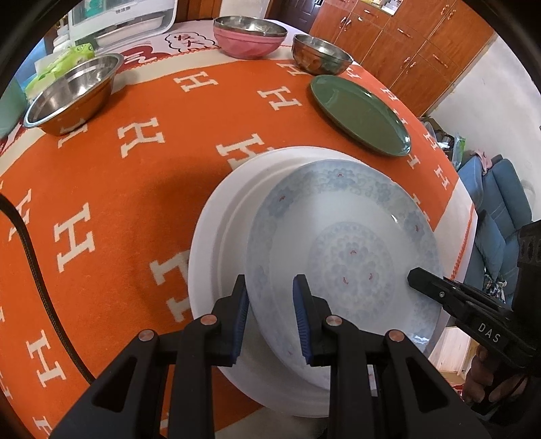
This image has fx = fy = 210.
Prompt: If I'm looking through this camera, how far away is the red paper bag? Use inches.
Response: Not found

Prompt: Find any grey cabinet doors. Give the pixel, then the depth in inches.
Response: No grey cabinet doors in this image

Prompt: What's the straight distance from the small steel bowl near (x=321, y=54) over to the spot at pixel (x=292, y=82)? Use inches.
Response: 2.8

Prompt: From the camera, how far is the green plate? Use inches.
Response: 10.1

